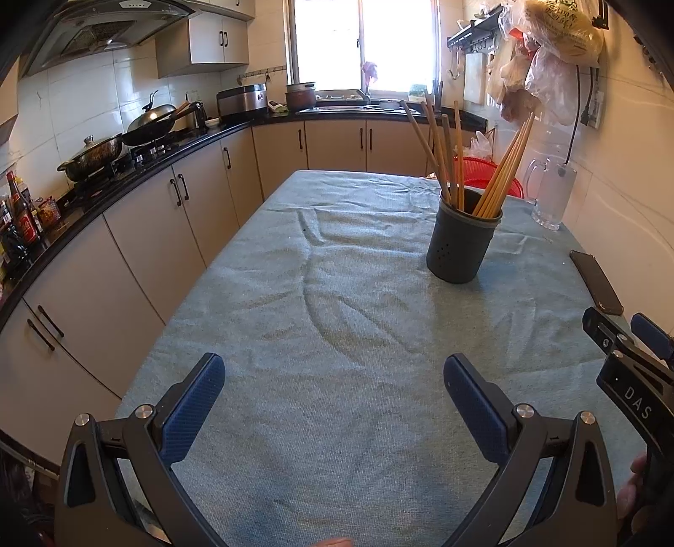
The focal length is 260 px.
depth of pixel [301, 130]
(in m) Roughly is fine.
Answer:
1.35 meters or so.
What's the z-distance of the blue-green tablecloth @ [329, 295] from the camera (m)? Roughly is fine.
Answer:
Somewhere near 0.30 meters.
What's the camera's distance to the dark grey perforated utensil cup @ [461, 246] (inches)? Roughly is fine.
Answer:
Roughly 11 inches.
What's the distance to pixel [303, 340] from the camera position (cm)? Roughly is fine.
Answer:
About 25 centimeters from the camera.
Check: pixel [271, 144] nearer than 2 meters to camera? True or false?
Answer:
True.
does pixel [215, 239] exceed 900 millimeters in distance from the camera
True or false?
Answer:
True.
